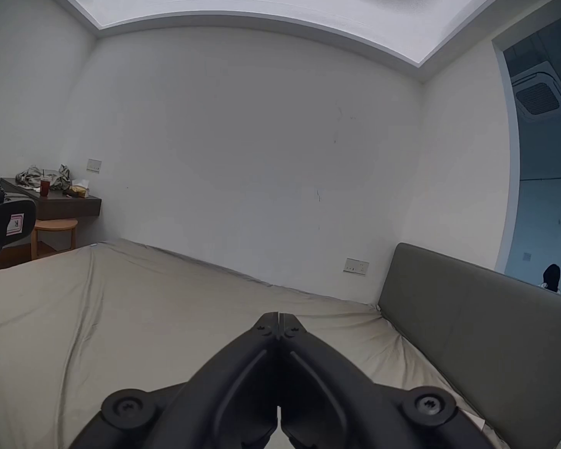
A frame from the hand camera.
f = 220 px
The camera sees the spot at pixel (382, 124) at a depth of 1.40 m.
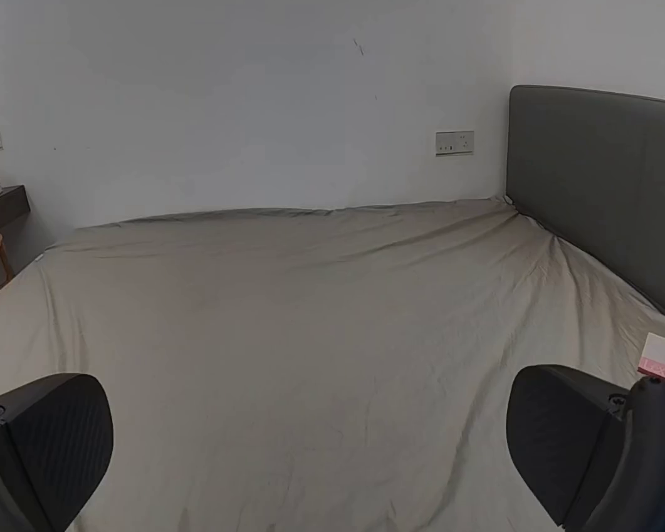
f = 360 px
The camera sees the spot at pixel (441, 318) at a depth of 0.80 m.
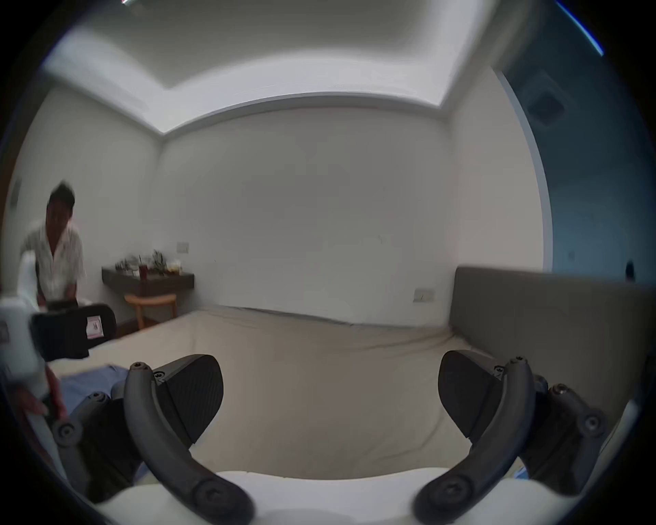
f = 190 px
The camera sees the spot at pixel (276, 178) at a depth of 1.46 m.
